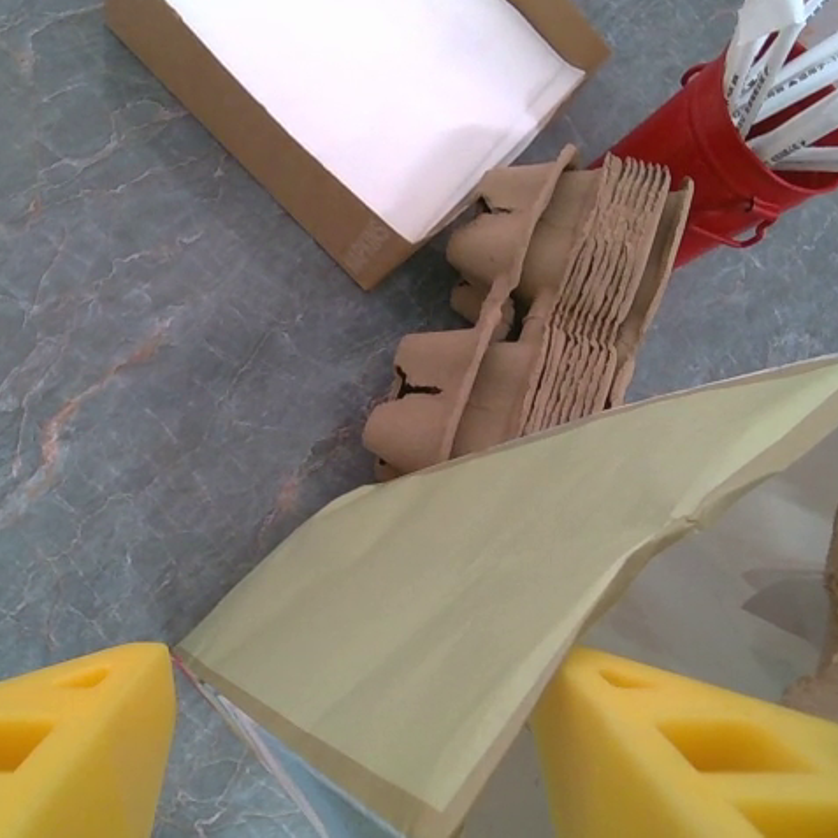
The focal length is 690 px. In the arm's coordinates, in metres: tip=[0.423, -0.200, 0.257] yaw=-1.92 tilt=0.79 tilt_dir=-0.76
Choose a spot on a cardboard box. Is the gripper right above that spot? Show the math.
Cardboard box: pixel (352, 101)
Where the gripper would land: (160, 623)
Offset right in the image ≈ 0.078 m
Offset up in the image ≈ 0.267 m
Image right, in the arm's axes = (cos(yaw), sin(yaw)) = (cos(-1.92), sin(-1.92)) = (-0.342, -0.940)
Image up, in the arm's axes = (-sin(yaw), cos(yaw)) = (0.940, -0.342)
Move = offset right × image right + offset up × image up = 0.078 × (-0.342, -0.940) + 0.267 × (0.940, -0.342) = (0.224, -0.165) m
New position = tip + move = (0.423, -0.200) + (0.224, -0.165) = (0.647, -0.365) m
Distance to move = √(0.224² + (-0.165)²) = 0.278 m
Lined up (within 0.02 m)? 0.278 ≥ 0.02, so no
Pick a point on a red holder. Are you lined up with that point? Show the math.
Red holder: pixel (721, 162)
Where the gripper would land: (160, 623)
Offset right in the image ≈ 0.257 m
Offset up in the image ≈ 0.228 m
Image right, in the arm's axes = (cos(yaw), sin(yaw)) = (cos(-1.92), sin(-1.92)) = (-0.342, -0.940)
Image up, in the arm's axes = (-sin(yaw), cos(yaw)) = (0.940, -0.342)
Move = offset right × image right + offset up × image up = 0.257 × (-0.342, -0.940) + 0.228 × (0.940, -0.342) = (0.126, -0.320) m
New position = tip + move = (0.423, -0.200) + (0.126, -0.320) = (0.549, -0.520) m
Distance to move = √(0.126² + (-0.320)²) = 0.344 m
Lined up (within 0.02 m)? 0.344 ≥ 0.02, so no
